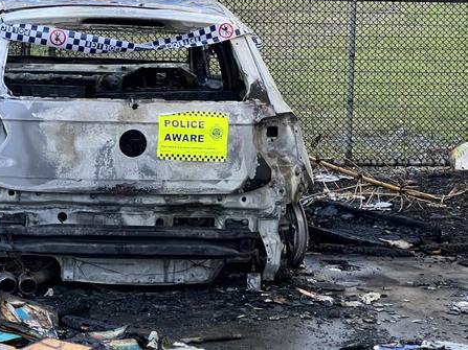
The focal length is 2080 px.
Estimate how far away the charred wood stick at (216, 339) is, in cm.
1081.2
